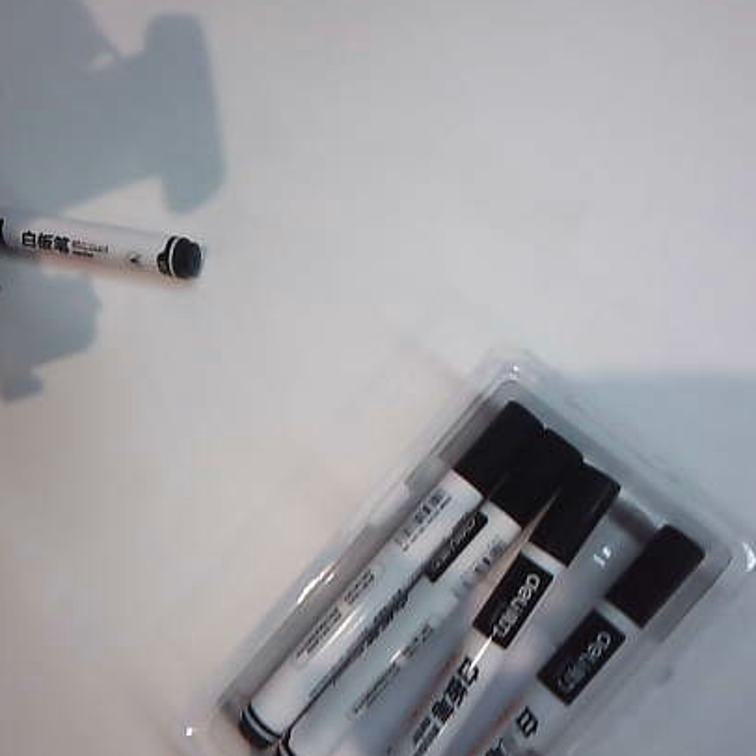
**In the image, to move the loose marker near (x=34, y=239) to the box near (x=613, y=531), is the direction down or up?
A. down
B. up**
A.

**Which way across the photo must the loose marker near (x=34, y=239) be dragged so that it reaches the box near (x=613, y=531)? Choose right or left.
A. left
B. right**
B.

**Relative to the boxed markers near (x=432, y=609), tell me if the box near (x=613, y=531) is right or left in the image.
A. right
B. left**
A.

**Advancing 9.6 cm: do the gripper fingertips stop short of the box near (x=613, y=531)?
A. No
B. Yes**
B.

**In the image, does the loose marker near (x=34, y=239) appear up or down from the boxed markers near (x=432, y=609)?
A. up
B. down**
A.

